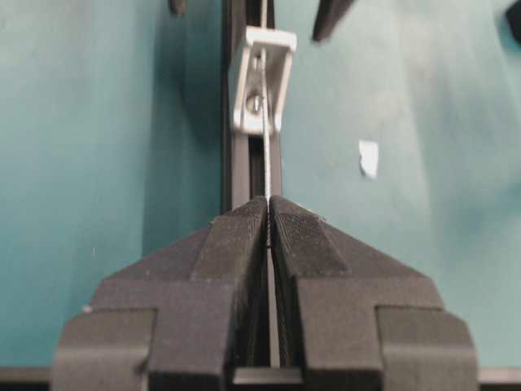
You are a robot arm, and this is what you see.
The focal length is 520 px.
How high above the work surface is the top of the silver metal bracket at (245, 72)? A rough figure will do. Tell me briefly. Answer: It reaches 0.06 m.
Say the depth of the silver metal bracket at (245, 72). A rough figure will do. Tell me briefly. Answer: That's 0.19 m.
